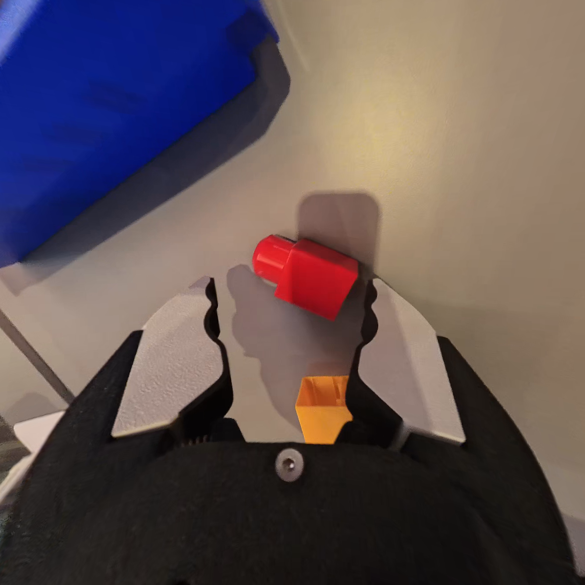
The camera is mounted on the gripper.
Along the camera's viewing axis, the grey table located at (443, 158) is 12.5 cm out.
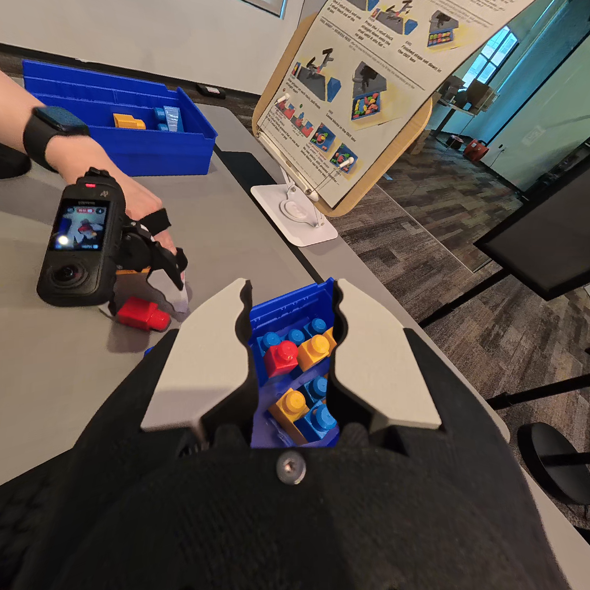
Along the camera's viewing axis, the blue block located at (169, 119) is 60.4 cm out.
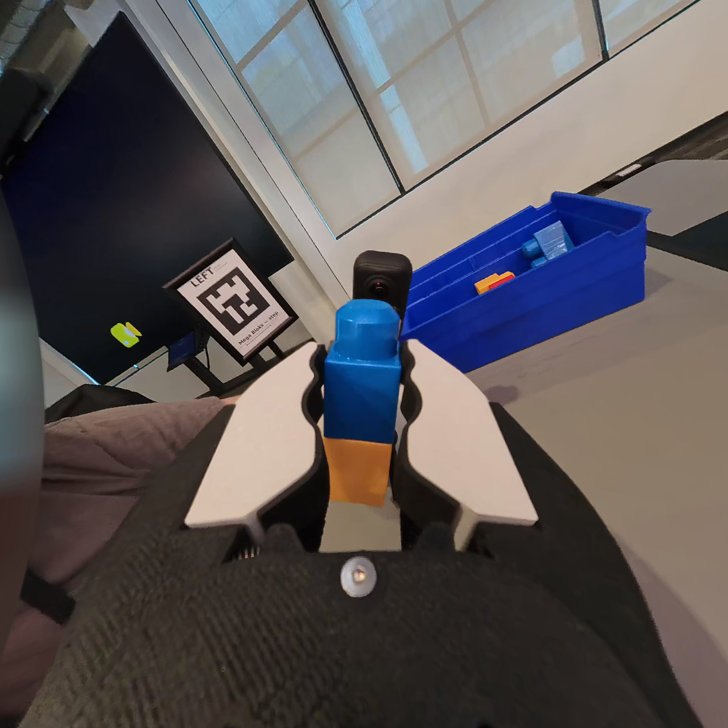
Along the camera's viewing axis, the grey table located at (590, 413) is 27.9 cm out.
